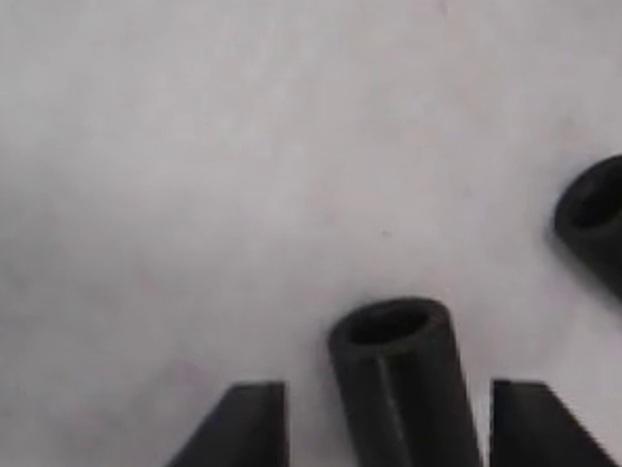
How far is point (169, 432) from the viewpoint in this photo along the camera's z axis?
0.148 m

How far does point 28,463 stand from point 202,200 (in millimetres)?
41

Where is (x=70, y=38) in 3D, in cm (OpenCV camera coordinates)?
(-3.0, -2.5, 13.2)

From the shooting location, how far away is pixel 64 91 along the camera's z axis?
13.3 cm

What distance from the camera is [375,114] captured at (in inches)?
5.86

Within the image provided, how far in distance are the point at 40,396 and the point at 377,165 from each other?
2.19 inches

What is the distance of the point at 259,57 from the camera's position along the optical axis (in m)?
0.141

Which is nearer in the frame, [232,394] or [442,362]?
[232,394]

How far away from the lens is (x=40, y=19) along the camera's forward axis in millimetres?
131

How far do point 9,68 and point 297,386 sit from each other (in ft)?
0.197

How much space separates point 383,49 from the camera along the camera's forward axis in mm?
147

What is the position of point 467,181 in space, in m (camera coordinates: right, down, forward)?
(0.024, -0.008, 0.156)

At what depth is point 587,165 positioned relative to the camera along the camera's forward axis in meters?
0.163

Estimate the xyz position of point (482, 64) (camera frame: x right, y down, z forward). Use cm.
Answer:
(2.6, -2.5, 15.3)

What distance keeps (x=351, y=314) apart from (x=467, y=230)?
0.076 ft

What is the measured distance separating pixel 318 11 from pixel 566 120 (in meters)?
0.045

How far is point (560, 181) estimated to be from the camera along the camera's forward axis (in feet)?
0.532

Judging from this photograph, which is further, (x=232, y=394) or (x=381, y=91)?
(x=381, y=91)

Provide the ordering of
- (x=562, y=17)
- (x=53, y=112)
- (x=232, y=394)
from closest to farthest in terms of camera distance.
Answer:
(x=232, y=394) → (x=53, y=112) → (x=562, y=17)

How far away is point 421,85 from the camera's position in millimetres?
150

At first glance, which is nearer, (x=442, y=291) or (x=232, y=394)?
(x=232, y=394)

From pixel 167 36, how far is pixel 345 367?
0.051 meters

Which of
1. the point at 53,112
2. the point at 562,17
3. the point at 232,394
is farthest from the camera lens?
the point at 562,17
